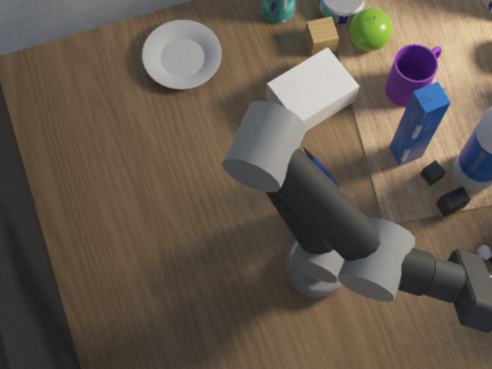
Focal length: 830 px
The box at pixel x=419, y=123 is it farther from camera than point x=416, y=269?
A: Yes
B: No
A
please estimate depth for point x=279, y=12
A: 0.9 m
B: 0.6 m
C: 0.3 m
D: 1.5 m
D
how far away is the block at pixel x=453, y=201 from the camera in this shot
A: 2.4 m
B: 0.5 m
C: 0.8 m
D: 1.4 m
D
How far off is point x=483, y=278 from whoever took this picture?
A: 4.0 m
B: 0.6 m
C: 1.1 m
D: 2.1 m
C
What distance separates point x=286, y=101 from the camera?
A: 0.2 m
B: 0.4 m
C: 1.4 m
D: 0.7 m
C
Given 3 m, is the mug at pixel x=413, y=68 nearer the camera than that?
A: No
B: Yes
B
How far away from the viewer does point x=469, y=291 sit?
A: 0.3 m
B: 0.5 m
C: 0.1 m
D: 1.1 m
D
